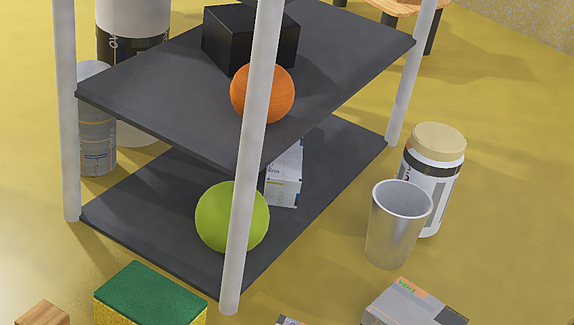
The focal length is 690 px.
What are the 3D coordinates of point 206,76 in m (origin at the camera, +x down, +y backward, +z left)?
(-0.090, -0.730, 0.086)

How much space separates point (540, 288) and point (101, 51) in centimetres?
57.9

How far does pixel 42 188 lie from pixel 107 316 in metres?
0.229

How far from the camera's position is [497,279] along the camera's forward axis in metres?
0.786

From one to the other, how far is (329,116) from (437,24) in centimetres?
33.3

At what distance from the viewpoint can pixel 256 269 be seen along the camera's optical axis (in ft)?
2.410

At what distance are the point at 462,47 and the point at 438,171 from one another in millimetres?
604

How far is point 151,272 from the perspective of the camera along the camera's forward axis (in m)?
0.663

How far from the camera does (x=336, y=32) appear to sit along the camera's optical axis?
868 mm

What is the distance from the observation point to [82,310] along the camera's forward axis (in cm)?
66.4

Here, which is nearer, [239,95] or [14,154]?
[239,95]

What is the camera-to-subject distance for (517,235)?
0.858 m

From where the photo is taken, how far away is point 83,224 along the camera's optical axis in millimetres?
760

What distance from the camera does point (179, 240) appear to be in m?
0.754

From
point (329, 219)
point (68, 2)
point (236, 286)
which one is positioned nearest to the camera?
point (68, 2)

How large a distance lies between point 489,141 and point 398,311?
0.431m

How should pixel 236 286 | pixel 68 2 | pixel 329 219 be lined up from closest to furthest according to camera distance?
pixel 68 2 < pixel 236 286 < pixel 329 219

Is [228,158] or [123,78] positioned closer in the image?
[228,158]

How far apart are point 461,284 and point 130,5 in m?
0.484

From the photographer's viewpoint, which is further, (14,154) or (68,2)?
(14,154)

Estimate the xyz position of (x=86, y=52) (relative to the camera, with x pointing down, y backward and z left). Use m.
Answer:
(-0.171, -1.071, 0.310)

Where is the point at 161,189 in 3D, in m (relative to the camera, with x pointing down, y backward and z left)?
(0.032, -0.820, 0.149)

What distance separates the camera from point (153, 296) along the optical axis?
0.639 m
